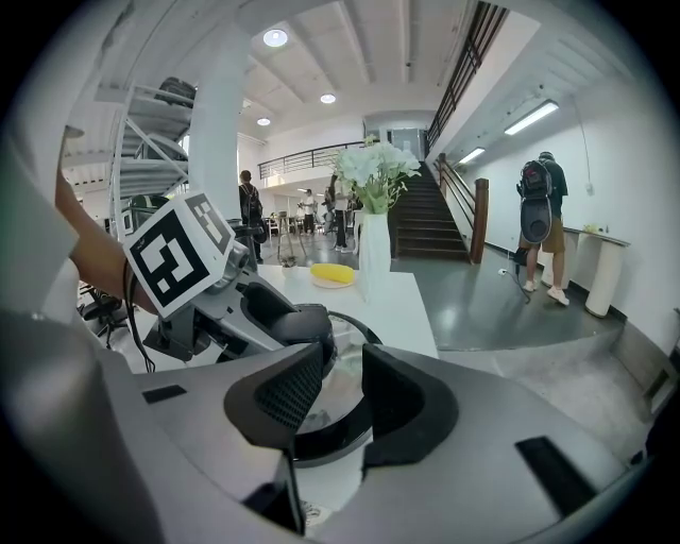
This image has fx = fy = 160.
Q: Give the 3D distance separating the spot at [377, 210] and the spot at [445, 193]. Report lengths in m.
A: 4.43
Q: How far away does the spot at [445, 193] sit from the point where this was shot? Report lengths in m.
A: 3.49
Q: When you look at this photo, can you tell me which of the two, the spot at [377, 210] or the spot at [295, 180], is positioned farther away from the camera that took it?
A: spot at [295, 180]
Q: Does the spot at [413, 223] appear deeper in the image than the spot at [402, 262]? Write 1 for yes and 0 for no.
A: 1
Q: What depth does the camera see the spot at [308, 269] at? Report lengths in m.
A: 0.64
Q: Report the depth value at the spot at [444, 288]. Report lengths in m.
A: 1.53
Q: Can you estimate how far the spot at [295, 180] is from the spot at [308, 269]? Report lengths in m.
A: 7.04
